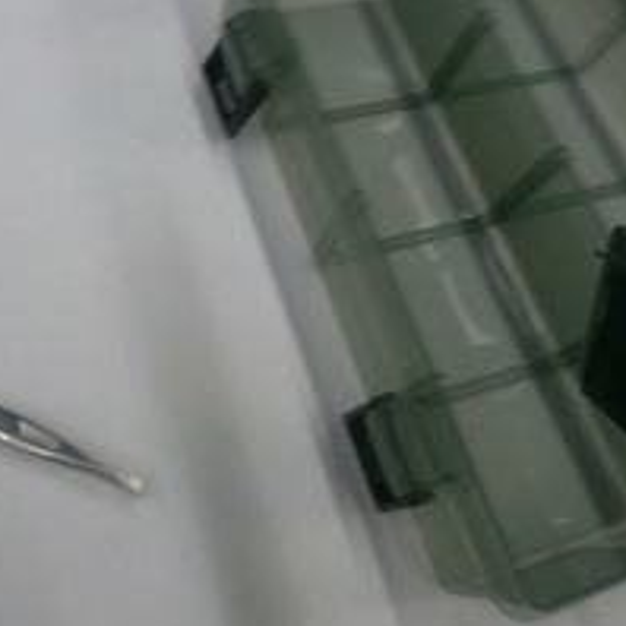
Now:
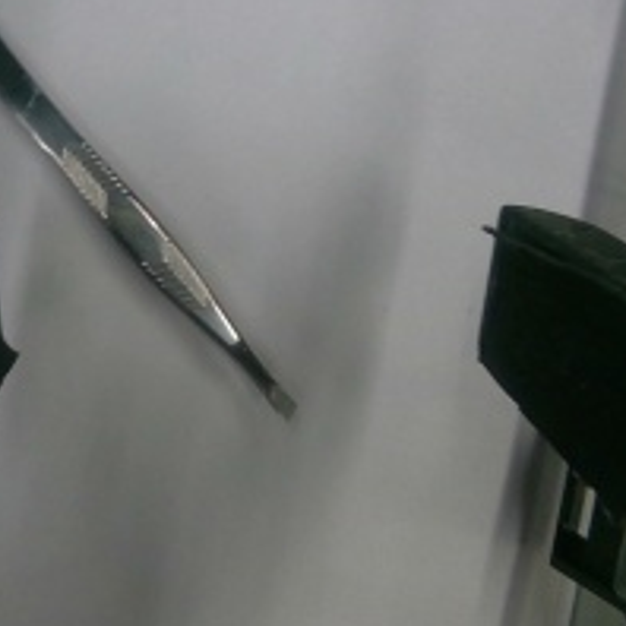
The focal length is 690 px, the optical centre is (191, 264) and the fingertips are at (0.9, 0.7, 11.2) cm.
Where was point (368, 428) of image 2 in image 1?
[210, 478]
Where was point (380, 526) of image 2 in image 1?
[253, 543]
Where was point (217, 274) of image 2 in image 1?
[63, 426]
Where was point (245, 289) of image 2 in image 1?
[85, 427]
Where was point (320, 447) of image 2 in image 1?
[178, 504]
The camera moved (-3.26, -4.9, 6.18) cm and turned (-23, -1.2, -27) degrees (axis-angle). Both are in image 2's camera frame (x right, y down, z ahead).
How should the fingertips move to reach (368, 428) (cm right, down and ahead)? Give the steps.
Same point in image 1: (210, 478)
Lens distortion: small
With the camera's turn undone = (210, 478) rotated by (23, 1.2, 27) degrees = (191, 193)
Disparity in y = 193 - 428 = -235 px
Pixels from centre = 193 - 264 = -71 px
Depth = (focal length * move down - pixels from centre * move ahead) / disparity = (690 * (-4.9) - (-71) * 6.18) / (-235) = (-3381 - (-438.78)) / (-235) = -2942.22 / (-235) = 12.5 cm
Right of the camera = (x - centre x) * depth / focal length = (368 - 191) * 12.5 / 690 = 3.2 cm
Down from the camera = (y - centre y) * depth / focal length = (428 - 264) * 12.5 / 690 = 3.0 cm
From the fingertips = (right, down, depth) - fingertips = (3.2, 3.0, 12.5) - (0.9, 0.7, 11.2) = (2.3, 2.3, 1.3) cm
Would the fingertips close on that exact spot? no
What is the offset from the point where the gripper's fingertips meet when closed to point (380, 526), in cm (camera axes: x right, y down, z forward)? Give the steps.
Same point in image 1: (253, 543)
Lens distortion: small
With the camera's turn undone = (253, 543) rotated by (23, 1.2, 27) degrees = (200, 263)
Disparity in y = 263 - 526 = -263 px
Pixels from centre = 263 - 264 = -1 px
Depth = (focal length * move down - pixels from centre * move ahead) / disparity = (690 * (-4.9) - (-1) * 6.18) / (-263) = (-3381 - (-6.18)) / (-263) = -3374.82 / (-263) = 12.8 cm
Right of the camera = (x - centre x) * depth / focal length = (380 - 191) * 12.8 / 690 = 3.5 cm
Down from the camera = (y - centre y) * depth / focal length = (526 - 264) * 12.8 / 690 = 4.9 cm
From the fingertips = (right, down, depth) - fingertips = (3.5, 4.9, 12.8) - (0.9, 0.7, 11.2) = (2.6, 4.2, 1.6) cm
Would the fingertips close on that exact spot? no
